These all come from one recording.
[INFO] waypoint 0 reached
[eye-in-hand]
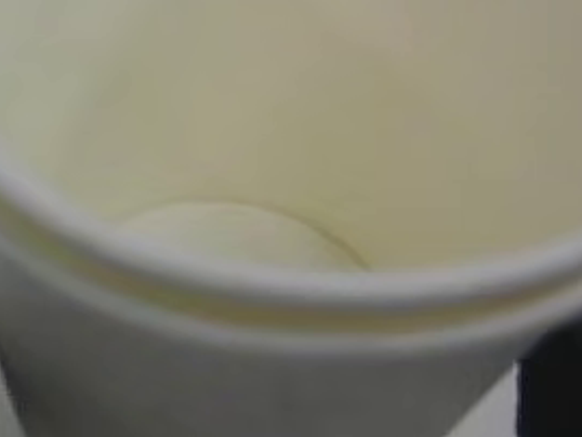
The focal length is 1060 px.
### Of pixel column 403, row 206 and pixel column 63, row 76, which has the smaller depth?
I'd say pixel column 63, row 76.

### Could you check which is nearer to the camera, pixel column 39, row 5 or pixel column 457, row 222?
Pixel column 39, row 5, by the look of it.

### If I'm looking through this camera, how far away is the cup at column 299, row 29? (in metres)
Its depth is about 0.136 metres.

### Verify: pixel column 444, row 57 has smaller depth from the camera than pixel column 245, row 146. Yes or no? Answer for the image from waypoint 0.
yes

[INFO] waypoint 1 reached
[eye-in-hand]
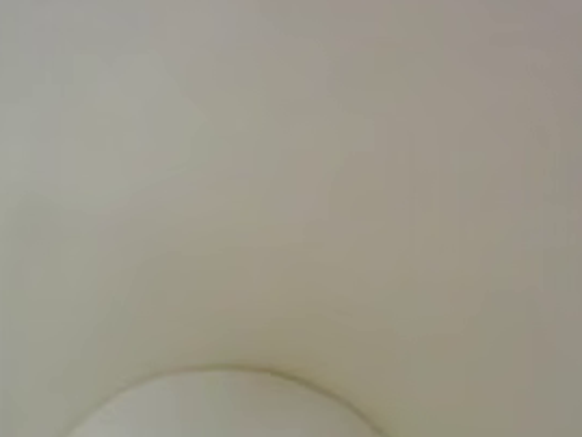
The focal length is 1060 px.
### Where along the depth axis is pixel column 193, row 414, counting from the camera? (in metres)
0.146 metres.

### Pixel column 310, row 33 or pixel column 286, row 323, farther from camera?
Pixel column 286, row 323 is deeper.

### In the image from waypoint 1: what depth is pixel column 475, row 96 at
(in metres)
Pixel column 475, row 96 sits about 0.110 metres away.

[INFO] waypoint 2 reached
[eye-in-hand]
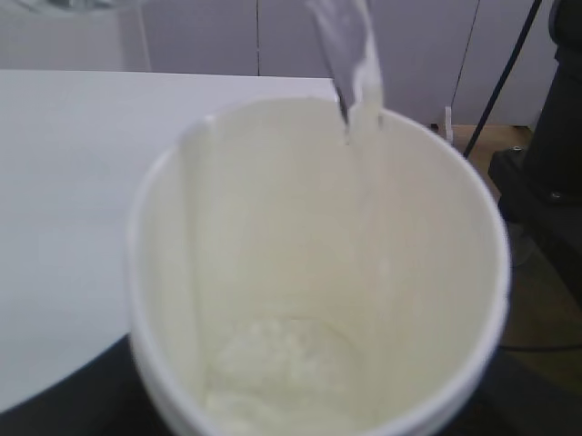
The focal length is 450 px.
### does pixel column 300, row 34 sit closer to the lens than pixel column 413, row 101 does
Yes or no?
yes

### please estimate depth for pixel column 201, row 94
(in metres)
Maybe 0.564 metres.

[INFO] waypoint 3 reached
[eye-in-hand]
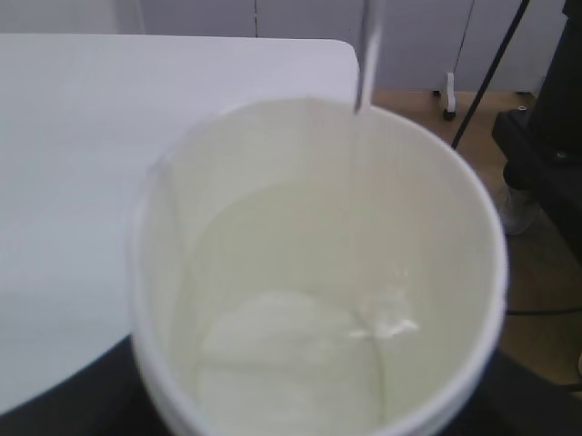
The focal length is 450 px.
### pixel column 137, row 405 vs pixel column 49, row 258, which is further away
The more distant is pixel column 49, row 258.

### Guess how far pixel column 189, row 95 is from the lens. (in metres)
I'd say 0.473 metres.

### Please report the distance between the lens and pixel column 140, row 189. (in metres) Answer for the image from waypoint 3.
Approximately 0.349 metres.

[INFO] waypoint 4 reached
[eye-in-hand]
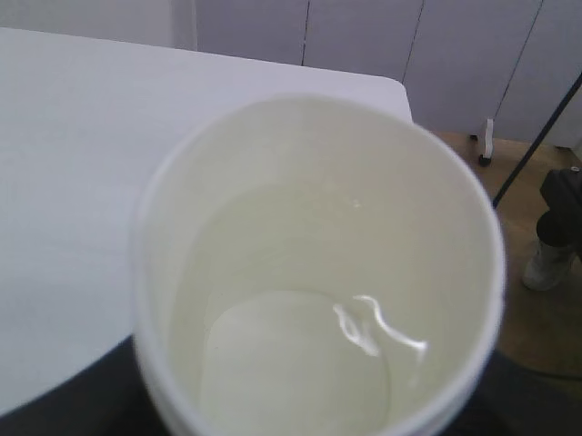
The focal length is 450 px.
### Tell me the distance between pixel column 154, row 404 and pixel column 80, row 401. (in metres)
I get 0.013 metres.

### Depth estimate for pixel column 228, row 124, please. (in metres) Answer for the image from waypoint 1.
Roughly 0.122 metres.

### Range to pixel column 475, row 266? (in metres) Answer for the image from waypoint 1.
The depth is 0.120 metres.

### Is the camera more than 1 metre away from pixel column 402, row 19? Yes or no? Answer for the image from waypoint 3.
yes

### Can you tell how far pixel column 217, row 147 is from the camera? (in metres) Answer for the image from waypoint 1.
I'd estimate 0.124 metres.

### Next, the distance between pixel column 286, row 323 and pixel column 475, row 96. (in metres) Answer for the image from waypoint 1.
0.047 metres

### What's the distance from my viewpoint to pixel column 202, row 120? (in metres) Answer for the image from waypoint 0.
Depth: 0.149 metres.

